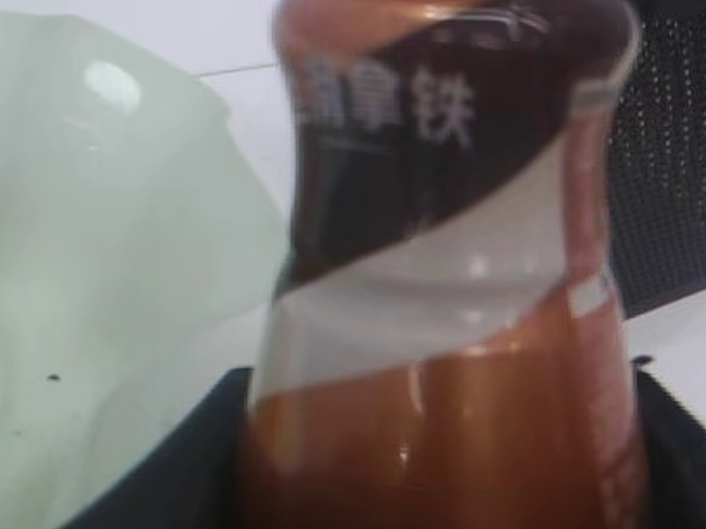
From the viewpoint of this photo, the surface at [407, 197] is 0.080 m away.
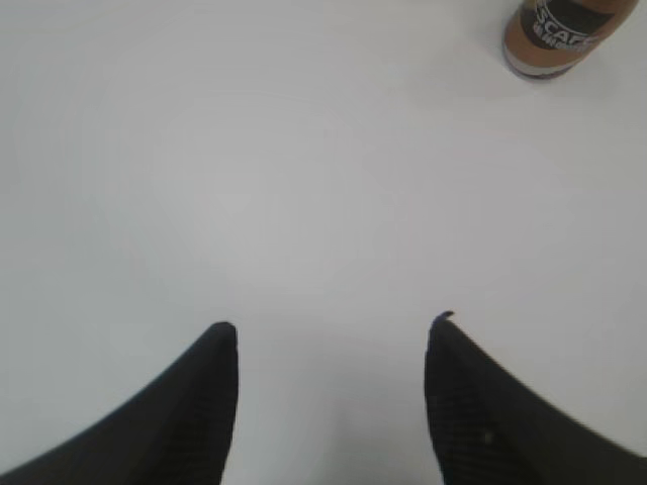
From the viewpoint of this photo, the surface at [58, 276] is 0.347 m away.
